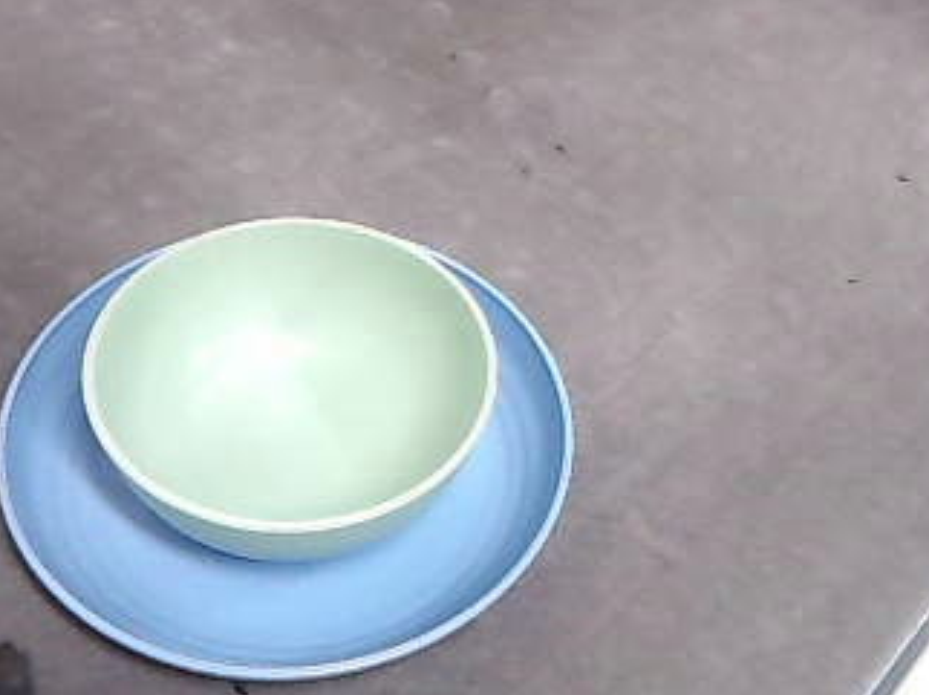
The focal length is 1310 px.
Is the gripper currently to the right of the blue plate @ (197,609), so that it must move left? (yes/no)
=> yes
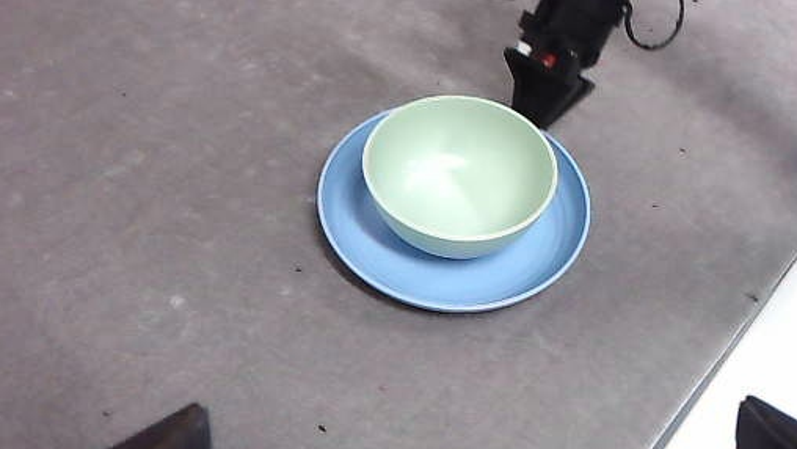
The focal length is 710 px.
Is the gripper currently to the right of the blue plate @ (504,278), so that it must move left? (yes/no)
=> no
